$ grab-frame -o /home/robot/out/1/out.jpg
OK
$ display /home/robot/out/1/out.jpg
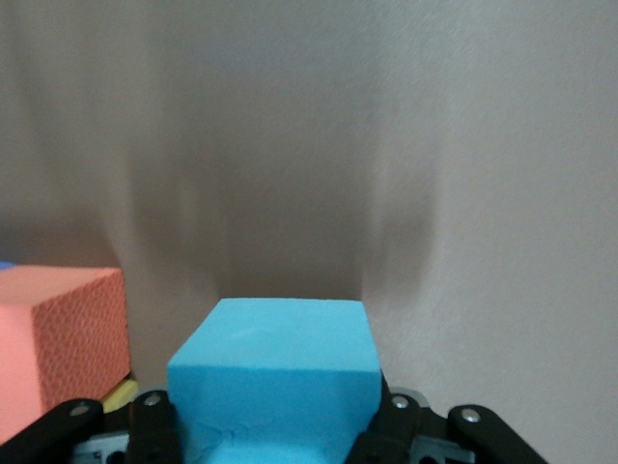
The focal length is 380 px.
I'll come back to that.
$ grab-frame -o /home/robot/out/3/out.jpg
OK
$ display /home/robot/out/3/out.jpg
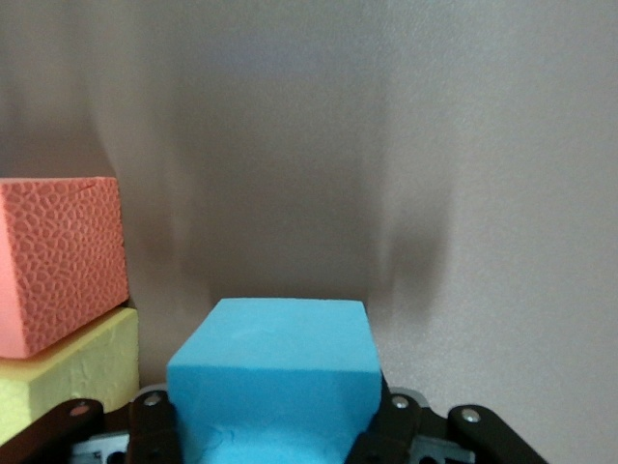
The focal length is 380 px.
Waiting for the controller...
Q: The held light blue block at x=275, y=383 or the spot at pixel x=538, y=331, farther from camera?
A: My answer is the spot at pixel x=538, y=331.
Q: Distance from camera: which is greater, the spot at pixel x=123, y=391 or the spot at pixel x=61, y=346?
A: The spot at pixel x=123, y=391, I'd say.
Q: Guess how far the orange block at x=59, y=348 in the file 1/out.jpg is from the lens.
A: Looks like 153 mm.
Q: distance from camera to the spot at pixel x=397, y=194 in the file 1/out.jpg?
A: The depth is 173 mm.
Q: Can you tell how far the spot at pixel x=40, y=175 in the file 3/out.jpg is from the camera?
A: Roughly 176 mm from the viewpoint.
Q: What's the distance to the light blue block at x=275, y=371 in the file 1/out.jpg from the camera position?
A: That's 105 mm.
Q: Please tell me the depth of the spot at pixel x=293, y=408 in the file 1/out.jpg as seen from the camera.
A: Around 106 mm.
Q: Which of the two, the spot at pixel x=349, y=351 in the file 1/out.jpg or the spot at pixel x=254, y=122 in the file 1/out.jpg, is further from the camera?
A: Looks like the spot at pixel x=254, y=122 in the file 1/out.jpg.
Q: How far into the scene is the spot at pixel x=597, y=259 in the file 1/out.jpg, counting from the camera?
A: Roughly 166 mm from the viewpoint.
